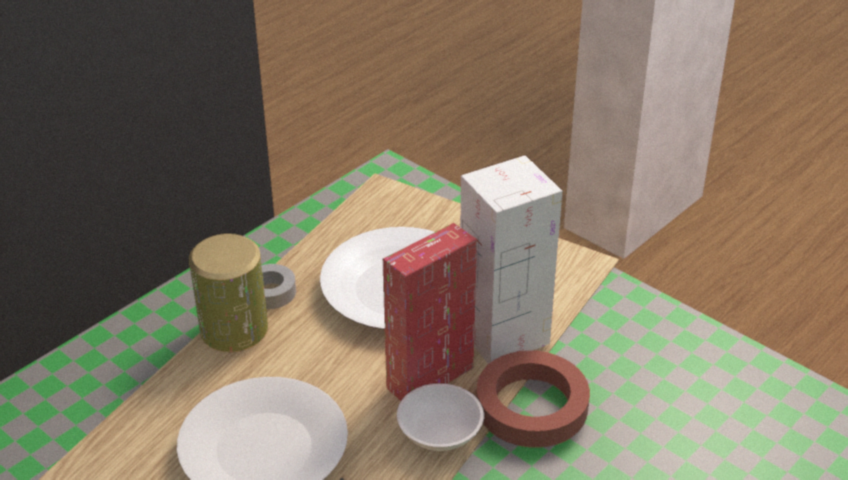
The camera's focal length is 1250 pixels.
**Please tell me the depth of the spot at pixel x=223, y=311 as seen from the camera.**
Looking through the camera, the spot at pixel x=223, y=311 is about 1.30 m away.

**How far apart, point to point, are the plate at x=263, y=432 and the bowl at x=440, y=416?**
The plate at x=263, y=432 and the bowl at x=440, y=416 sit about 0.18 m from each other.

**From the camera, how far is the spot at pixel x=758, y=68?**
The z-distance from the camera to the spot at pixel x=758, y=68 is 3.33 m.

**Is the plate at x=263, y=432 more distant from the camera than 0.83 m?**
Yes.

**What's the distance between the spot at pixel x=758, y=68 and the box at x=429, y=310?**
The Euclidean distance from the spot at pixel x=758, y=68 to the box at x=429, y=310 measures 2.35 m.

